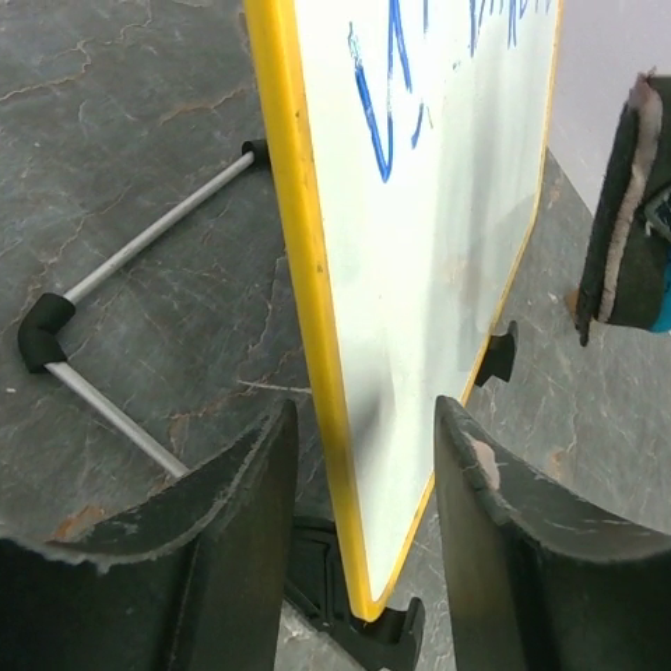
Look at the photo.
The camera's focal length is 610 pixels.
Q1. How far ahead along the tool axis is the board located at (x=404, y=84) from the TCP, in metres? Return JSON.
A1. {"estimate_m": 0.043}

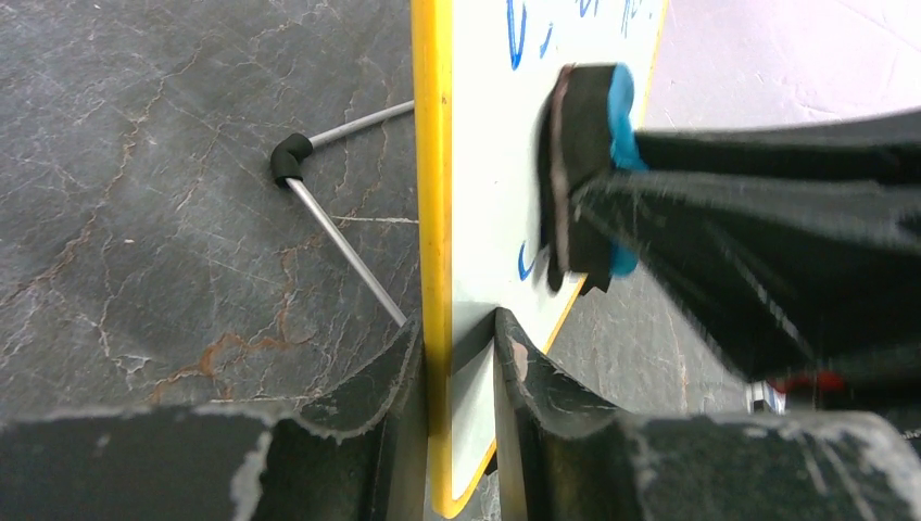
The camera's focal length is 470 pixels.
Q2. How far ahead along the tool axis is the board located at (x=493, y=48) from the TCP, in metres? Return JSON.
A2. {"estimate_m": 0.018}

